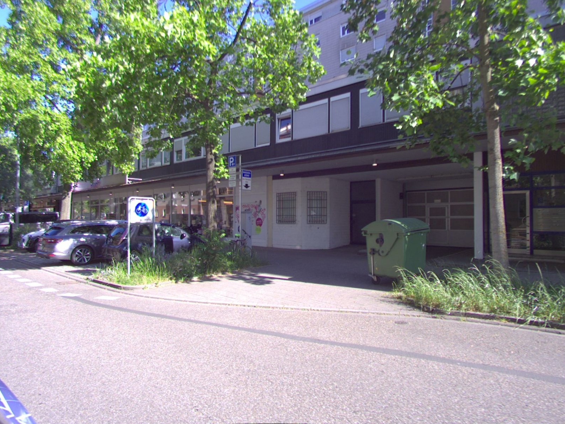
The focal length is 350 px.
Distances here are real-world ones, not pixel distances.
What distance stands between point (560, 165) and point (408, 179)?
19.6ft

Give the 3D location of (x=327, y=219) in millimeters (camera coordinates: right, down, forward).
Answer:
(2087, 355, 16419)

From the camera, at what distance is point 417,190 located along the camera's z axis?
59.6 feet

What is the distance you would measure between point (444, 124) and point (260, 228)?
10907 mm

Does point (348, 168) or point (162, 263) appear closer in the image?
point (162, 263)

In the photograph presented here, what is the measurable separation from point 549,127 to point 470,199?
32.8 ft

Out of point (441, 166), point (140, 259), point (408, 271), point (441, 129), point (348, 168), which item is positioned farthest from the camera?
point (348, 168)

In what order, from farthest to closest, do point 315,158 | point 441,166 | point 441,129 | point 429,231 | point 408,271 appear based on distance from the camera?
point 315,158
point 441,166
point 441,129
point 429,231
point 408,271

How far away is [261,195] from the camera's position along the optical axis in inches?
709

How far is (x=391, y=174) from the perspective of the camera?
49.2 ft

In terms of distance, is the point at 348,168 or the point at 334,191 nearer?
the point at 348,168

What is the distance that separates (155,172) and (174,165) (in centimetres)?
269

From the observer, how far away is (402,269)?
6630 millimetres

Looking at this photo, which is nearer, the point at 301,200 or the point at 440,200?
the point at 301,200

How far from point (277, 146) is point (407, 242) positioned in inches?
433

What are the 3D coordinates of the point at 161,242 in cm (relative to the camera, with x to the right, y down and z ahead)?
(-403, 99, 1162)

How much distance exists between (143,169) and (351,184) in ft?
53.5

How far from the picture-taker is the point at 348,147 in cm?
1474

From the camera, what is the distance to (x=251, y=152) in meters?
18.6

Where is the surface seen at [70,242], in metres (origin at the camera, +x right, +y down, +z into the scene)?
(-7.15, 0.99, 11.68)

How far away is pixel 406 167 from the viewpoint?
43.7ft

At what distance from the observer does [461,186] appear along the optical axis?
1681 cm

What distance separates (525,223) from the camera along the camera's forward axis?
36.9 feet
